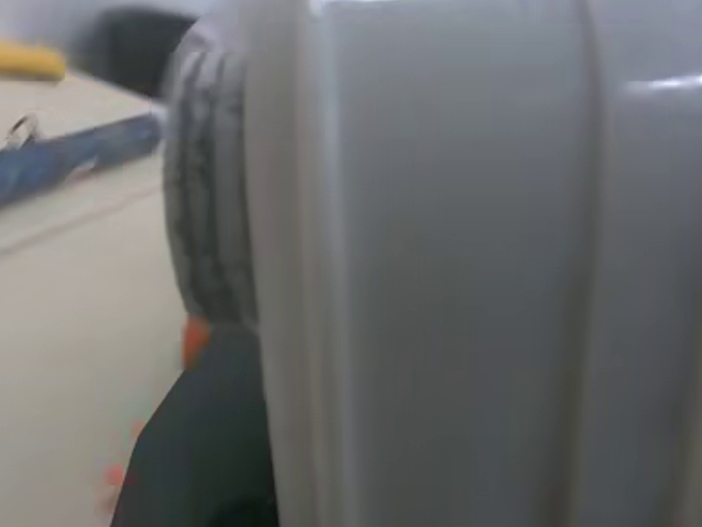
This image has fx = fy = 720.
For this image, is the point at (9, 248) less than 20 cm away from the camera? no
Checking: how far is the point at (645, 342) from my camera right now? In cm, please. 6.0
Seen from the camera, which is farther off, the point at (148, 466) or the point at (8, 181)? point at (8, 181)
